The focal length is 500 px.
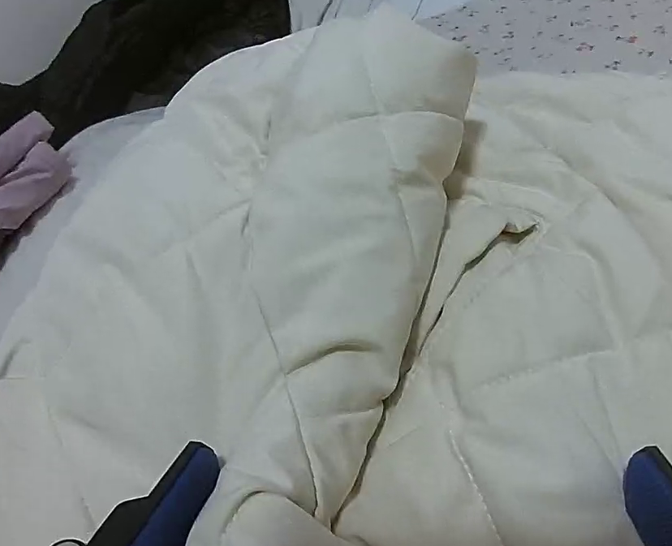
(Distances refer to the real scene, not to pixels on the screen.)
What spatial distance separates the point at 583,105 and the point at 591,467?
0.534 feet

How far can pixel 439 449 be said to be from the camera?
115mm

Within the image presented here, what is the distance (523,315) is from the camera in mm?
135

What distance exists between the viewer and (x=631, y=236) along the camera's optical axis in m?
0.140

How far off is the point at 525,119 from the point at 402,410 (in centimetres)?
14.2

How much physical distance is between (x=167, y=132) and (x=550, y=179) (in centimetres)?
15.9

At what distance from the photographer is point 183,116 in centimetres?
20.5

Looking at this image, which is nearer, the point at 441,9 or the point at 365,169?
the point at 365,169

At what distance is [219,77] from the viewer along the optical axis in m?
0.217

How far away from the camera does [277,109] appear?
178 millimetres

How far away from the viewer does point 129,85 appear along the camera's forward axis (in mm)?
721

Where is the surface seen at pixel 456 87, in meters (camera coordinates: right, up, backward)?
(0.042, 0.069, -0.170)

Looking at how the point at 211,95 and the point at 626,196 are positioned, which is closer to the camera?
the point at 626,196

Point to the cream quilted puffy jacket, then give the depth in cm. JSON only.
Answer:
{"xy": [423, 303], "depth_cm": 14.7}

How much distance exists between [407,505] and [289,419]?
0.035 meters

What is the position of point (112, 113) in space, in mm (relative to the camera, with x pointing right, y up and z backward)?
(-379, 265, -746)

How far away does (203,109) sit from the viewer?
0.655 ft

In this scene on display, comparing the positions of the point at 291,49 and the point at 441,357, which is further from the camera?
the point at 291,49
